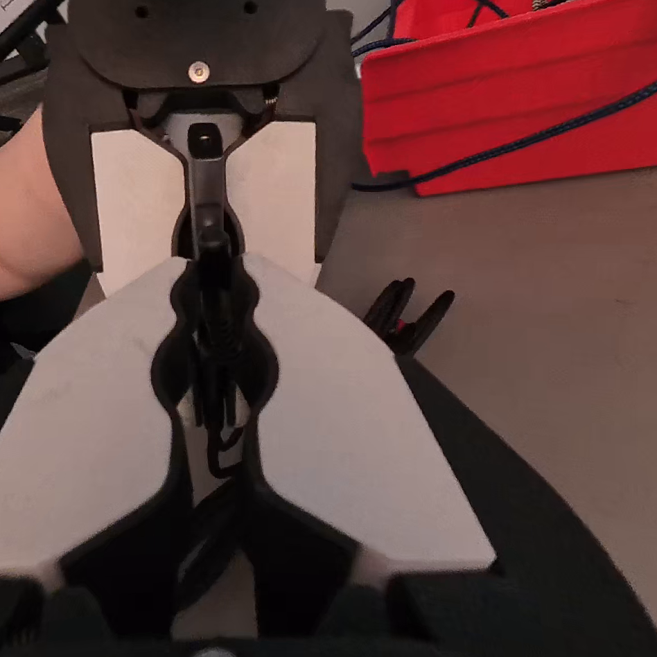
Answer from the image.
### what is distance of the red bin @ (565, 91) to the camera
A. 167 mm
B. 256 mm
B. 256 mm

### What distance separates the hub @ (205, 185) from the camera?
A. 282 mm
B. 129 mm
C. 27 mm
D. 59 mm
B. 129 mm

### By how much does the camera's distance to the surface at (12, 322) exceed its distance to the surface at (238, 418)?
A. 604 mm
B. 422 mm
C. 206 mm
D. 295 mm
B. 422 mm

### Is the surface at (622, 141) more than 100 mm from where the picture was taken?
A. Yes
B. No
A. Yes

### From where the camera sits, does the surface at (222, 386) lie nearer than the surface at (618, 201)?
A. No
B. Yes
B. Yes

